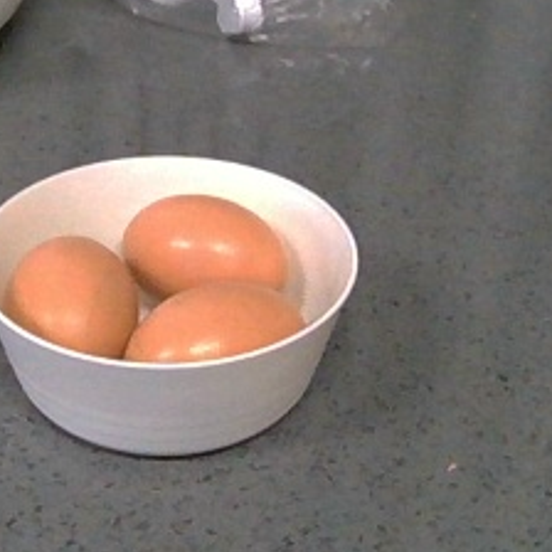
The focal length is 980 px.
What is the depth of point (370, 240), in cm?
39.5
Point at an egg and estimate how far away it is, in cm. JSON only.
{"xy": [203, 247], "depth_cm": 32.1}
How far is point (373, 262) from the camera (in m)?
0.38
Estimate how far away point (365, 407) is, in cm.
30.8
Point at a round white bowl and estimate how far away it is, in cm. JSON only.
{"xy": [168, 395], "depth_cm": 26.2}
